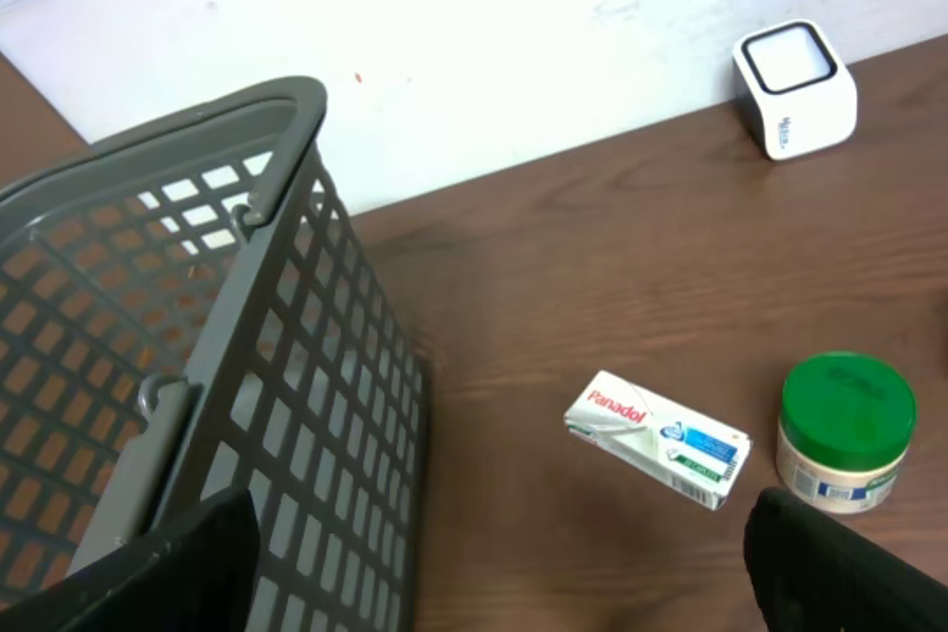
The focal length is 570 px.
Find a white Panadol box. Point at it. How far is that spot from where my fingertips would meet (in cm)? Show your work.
Where the fingertips would meet: at (496, 517), depth ≈ 9.5 cm
White Panadol box: at (664, 438), depth ≈ 38.8 cm
Forward = object depth - fingertip depth = 38.8 - 9.5 = 29.3 cm
Right of the fingertips ≈ 11.1 cm
Down from the fingertips ≈ 4.9 cm
Distance = sqrt(forward^2 + right^2 + down^2) = sqrt(29.3^2 + 11.1^2 + 4.9^2) = 31.7 cm
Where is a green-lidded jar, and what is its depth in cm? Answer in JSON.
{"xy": [847, 413], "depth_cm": 30.6}
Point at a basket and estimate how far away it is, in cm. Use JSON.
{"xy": [122, 264], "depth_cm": 43.4}
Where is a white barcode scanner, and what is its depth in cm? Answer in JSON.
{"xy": [797, 90], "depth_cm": 54.0}
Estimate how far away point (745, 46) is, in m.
0.58
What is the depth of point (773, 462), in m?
0.39
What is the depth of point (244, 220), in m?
0.25
